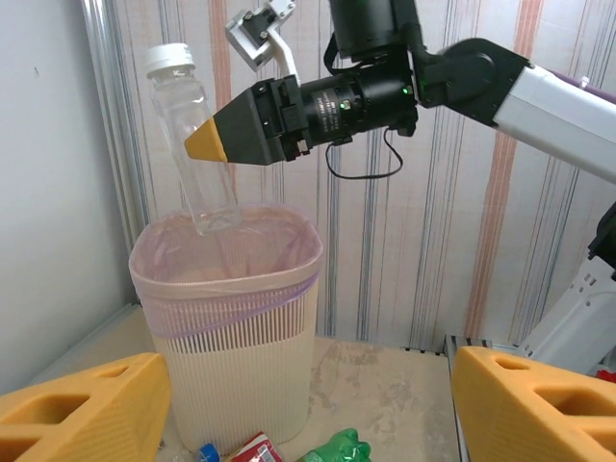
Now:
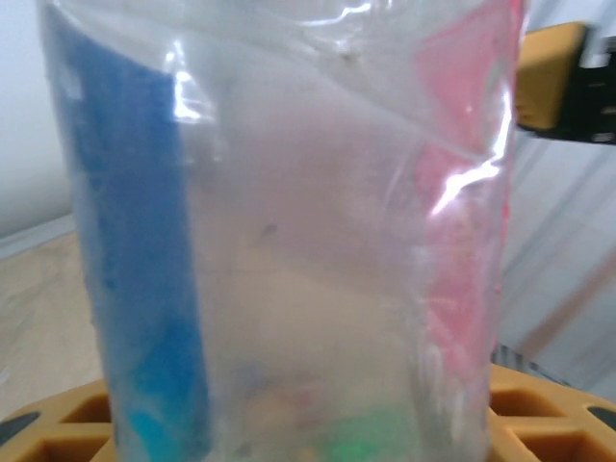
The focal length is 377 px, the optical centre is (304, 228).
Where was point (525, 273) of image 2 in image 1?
[433, 268]
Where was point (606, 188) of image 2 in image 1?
[449, 178]
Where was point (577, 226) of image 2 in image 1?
[448, 215]
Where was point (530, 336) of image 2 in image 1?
[468, 318]
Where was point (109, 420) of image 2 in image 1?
on the gripper
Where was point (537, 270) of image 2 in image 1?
[440, 262]
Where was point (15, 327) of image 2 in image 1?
out of view
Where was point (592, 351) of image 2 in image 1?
[519, 309]
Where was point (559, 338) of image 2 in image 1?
[489, 310]
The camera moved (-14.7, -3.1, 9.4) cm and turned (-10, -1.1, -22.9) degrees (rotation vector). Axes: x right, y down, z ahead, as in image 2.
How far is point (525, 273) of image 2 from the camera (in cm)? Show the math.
Match in image 1: (433, 268)
Lens distortion: small
Without the rotation = (433, 268) rotated by (10, 1.1, 22.9) degrees = (426, 252)
Parallax in x = 426 − 525 = -99 px
Pixels from centre = 426 − 304 = 122 px
Depth = (focal length × move right − pixels from centre × move ahead) ÷ parallax = (377 × (-14.7) − 122 × 9.4) ÷ (-99) = (-5541.9 − 1146.8) ÷ (-99) = -6688.7 ÷ (-99) = 67.6 cm
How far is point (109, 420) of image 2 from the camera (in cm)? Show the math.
Match in image 1: it moves with the camera, so can't triangulate
Estimated depth ≈ 6.3 cm
